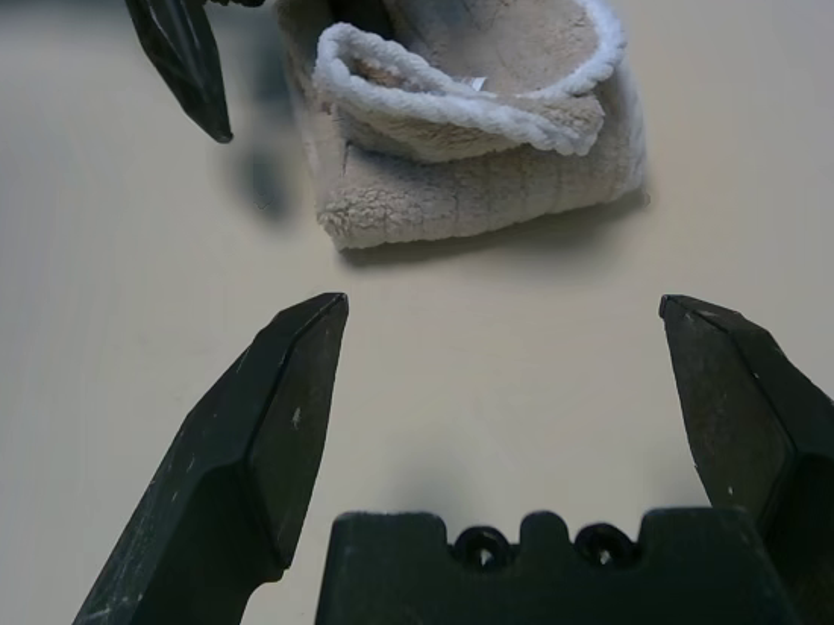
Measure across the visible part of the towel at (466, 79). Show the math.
Physical size ≈ 13.3 cm
Edge pixels: (298, 118), (623, 43)
Size in pixels = √((623 - 298)² + (118 - 43)²) = 334 px
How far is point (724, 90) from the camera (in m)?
0.30
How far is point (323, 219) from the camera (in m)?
0.21
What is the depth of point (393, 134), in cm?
19.4
